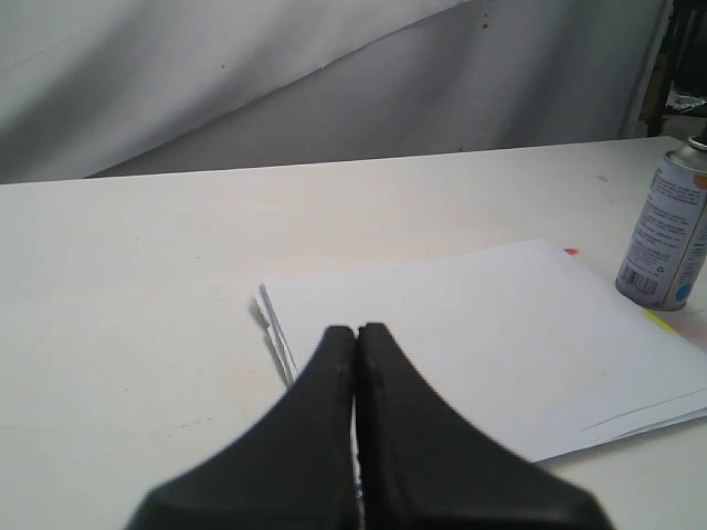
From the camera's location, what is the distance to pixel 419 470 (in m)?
0.063

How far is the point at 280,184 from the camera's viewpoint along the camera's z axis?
2.224 feet

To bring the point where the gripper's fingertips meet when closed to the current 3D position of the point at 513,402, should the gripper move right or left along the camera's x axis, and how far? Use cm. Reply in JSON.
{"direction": "right", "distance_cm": 11.1}

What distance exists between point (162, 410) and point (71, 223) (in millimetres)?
285

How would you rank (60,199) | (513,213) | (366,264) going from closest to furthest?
(366,264)
(60,199)
(513,213)

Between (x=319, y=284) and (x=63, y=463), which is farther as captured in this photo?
(x=319, y=284)

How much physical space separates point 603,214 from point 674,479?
39.9 centimetres

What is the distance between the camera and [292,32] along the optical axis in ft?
2.928

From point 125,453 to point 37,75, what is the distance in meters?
0.655

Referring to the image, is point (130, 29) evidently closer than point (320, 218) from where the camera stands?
No

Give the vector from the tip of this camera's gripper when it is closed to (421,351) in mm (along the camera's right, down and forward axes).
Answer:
(52, 54, 300)

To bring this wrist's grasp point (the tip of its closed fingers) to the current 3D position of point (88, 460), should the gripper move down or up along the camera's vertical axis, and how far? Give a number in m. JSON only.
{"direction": "down", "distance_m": 0.097}

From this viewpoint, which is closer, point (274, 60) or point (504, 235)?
point (504, 235)

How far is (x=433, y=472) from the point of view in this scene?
62 millimetres

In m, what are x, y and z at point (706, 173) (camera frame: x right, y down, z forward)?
(0.280, -0.052, 0.434)

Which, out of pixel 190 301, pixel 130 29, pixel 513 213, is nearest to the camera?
pixel 190 301

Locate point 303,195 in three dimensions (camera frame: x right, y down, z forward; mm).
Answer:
(-58, -53, 655)

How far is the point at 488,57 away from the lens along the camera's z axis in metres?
1.085

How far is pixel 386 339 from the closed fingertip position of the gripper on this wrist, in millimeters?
18

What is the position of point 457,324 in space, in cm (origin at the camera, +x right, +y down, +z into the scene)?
(8.8, 7.0, 45.2)

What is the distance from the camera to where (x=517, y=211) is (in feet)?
2.176

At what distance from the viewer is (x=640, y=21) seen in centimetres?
116.6

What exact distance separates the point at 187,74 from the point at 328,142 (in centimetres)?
29.0

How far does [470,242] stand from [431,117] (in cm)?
58.3

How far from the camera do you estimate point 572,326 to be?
45.9 cm

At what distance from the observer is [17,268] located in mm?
479

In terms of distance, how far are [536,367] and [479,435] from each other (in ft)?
1.206
